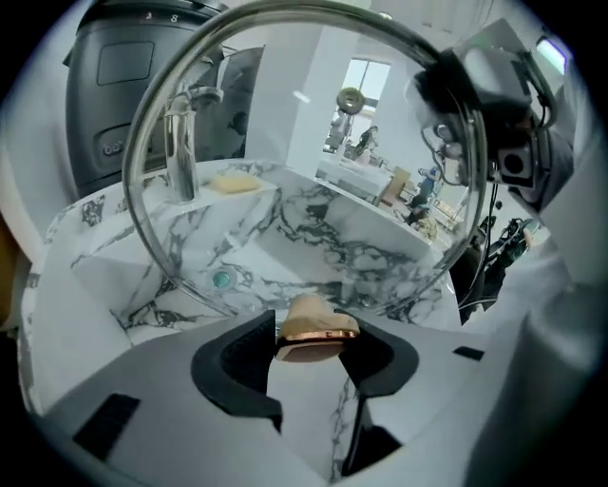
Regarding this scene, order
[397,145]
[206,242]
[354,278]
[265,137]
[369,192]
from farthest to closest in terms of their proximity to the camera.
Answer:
[397,145], [369,192], [265,137], [354,278], [206,242]

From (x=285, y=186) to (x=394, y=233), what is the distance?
250mm

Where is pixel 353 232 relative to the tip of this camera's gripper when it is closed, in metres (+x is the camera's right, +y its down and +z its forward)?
(0.093, -0.071, 0.162)

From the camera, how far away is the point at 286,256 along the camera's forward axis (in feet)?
1.099

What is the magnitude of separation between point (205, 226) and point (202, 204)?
0.125 feet

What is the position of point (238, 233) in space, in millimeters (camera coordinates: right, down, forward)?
(-134, -17, 290)

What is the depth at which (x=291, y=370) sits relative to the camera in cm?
16.4

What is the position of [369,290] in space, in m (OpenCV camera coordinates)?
(0.148, 0.108, 0.291)

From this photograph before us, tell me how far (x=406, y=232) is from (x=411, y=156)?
4.592 meters

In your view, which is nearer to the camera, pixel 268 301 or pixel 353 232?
pixel 268 301

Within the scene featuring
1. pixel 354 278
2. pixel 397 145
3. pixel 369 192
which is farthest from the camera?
pixel 397 145

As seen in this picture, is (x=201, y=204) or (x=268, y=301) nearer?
(x=201, y=204)

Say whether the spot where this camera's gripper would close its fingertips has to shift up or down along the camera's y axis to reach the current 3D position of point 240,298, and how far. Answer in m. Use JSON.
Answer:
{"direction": "down", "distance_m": 0.047}

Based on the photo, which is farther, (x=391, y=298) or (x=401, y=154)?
(x=401, y=154)

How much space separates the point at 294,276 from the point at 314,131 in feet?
1.636

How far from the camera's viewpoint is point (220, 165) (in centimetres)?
25.4

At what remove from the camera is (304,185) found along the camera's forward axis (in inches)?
11.47

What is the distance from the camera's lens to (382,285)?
27.0cm

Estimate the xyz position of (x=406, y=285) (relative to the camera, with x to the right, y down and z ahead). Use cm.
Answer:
(19.7, 8.4, 23.1)

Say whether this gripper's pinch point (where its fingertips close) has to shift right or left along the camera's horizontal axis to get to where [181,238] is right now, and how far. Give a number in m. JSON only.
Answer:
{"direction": "left", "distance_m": 0.196}

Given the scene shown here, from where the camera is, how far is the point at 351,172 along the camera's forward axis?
1.861ft

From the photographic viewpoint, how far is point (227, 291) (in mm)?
236

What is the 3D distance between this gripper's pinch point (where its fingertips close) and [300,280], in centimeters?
18.5

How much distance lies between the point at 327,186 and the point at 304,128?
11.89 inches

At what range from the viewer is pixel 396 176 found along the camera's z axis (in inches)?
128.88

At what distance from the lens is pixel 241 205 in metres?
0.256

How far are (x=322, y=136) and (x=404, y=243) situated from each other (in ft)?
1.678
